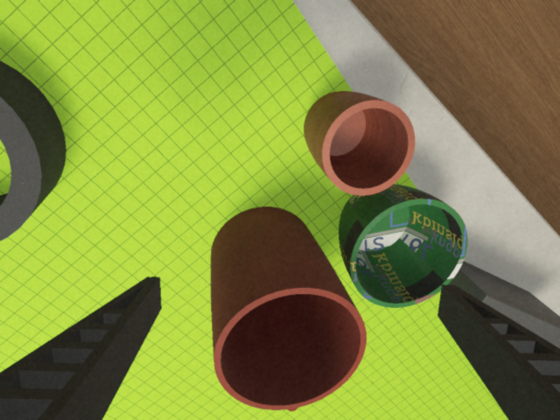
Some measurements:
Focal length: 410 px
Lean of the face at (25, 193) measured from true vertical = 90°
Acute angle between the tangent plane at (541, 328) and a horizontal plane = 0°
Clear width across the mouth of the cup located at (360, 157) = 5 centimetres
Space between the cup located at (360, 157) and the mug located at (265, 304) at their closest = 4 centimetres
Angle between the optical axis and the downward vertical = 26°
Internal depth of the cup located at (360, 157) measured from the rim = 6 centimetres
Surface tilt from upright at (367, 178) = 1°
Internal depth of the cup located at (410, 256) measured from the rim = 6 centimetres
